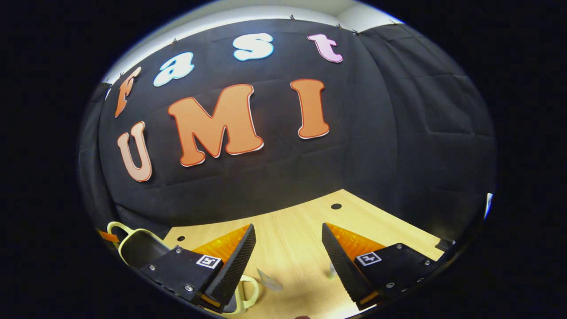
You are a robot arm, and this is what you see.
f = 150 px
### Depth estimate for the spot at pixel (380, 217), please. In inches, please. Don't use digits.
Nineteen inches

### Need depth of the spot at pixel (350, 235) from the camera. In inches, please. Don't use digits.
Four inches

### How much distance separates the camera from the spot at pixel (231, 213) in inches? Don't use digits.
Twenty-six inches

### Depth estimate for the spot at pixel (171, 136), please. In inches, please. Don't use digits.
Eighteen inches

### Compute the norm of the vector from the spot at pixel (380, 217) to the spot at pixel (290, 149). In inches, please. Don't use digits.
Twenty-one inches

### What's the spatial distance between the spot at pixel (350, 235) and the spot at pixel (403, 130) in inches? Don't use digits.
Thirty-three inches

